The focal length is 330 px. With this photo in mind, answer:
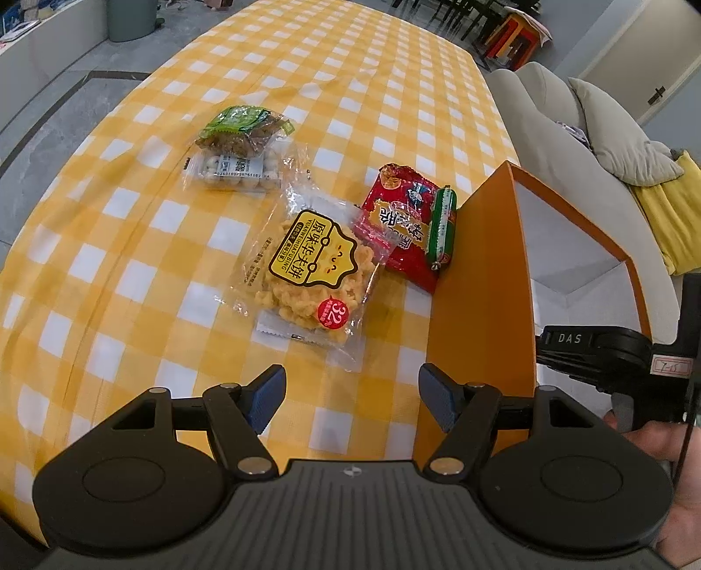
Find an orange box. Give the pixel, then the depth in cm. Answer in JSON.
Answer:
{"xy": [477, 307], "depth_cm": 21.2}

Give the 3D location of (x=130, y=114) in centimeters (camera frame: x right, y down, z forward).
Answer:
(-24.6, -19.6, 26.1)

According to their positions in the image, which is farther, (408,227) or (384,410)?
(408,227)

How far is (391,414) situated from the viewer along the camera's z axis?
0.755 ft

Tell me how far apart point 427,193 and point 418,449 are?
0.765 ft

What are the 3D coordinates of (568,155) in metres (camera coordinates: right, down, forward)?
(0.562, -0.352, 0.659)

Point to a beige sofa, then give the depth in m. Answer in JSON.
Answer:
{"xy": [569, 145], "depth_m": 0.695}

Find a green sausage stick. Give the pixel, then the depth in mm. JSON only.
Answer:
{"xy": [440, 228], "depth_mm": 268}

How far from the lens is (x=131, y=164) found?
237 mm

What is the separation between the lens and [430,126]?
421 millimetres

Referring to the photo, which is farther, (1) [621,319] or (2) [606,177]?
(2) [606,177]

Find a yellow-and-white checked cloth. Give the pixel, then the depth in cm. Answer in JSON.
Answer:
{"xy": [131, 262], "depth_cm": 20.8}

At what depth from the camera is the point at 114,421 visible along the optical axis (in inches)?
2.64

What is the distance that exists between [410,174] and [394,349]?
0.174m

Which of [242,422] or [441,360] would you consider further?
[441,360]

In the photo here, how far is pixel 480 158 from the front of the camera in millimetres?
431

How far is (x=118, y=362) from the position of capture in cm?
17.7

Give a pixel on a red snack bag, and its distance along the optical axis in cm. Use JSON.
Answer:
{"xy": [396, 228], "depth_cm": 27.6}

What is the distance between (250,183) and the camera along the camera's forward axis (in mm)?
259

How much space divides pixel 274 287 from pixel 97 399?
149 mm

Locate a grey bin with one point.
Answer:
(131, 17)

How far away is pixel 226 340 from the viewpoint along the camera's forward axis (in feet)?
0.699

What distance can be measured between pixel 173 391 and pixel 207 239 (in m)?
0.119
